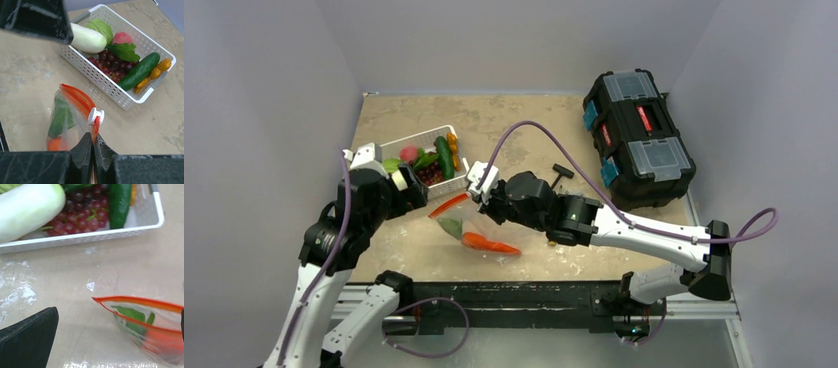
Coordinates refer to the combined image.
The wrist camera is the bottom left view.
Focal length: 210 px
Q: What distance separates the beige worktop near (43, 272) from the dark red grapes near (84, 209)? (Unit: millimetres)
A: Close to 134 mm.
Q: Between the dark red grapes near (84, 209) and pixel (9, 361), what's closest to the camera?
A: The nearer one is pixel (9, 361).
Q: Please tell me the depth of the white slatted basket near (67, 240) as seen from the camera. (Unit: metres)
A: The depth is 0.344 m.
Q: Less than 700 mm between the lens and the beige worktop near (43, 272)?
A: Yes
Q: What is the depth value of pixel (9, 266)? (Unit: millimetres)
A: Maybe 385 mm.
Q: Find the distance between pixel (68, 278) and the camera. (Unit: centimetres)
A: Roughly 40.0 cm from the viewpoint.
